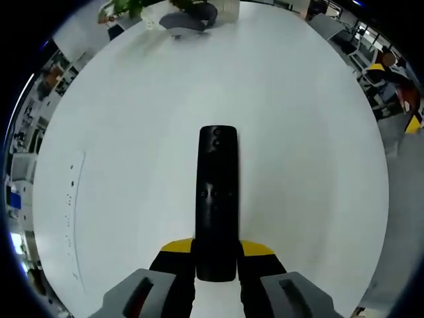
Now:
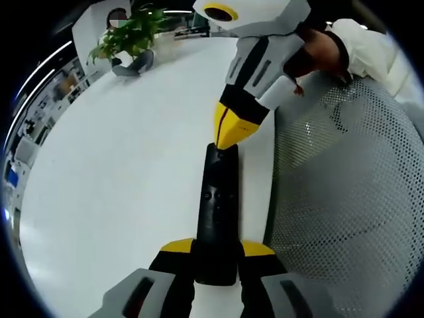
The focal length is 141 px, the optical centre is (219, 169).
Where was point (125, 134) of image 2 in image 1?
[309, 143]
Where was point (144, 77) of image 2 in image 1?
[224, 38]
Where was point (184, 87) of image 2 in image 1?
[316, 77]
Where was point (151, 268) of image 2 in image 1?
on the gripper
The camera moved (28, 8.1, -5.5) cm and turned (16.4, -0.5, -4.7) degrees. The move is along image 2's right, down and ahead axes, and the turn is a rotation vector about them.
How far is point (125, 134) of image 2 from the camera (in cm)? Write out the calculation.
Same point in image 1: (309, 143)
Lens distortion: too large to triangulate
Depth by eye ≈ 20.2 cm
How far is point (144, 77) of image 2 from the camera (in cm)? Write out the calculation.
Same point in image 1: (224, 38)
Lens distortion: too large to triangulate
Depth by eye ≈ 33.9 cm
